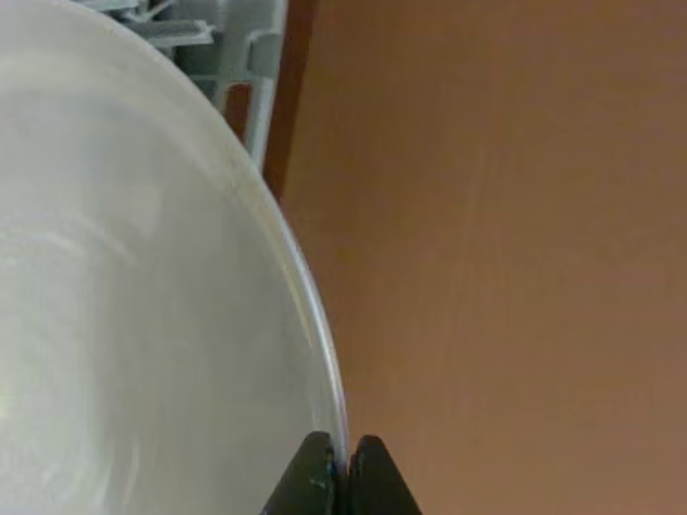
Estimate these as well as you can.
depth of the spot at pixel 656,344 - 426 mm
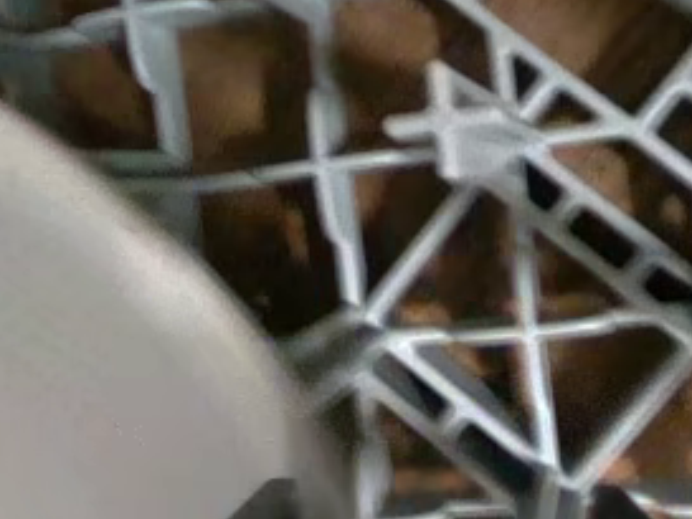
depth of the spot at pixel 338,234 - 175 mm
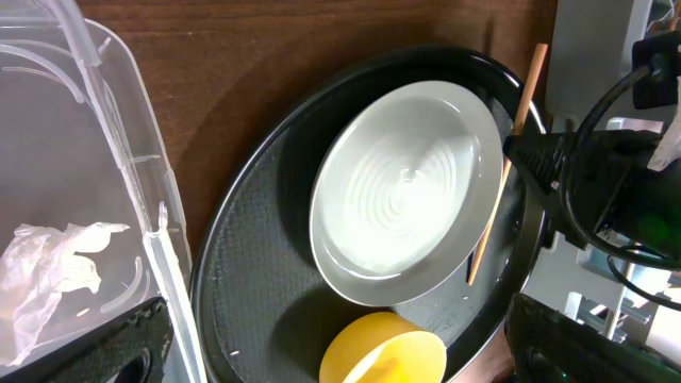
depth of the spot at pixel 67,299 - 189 mm
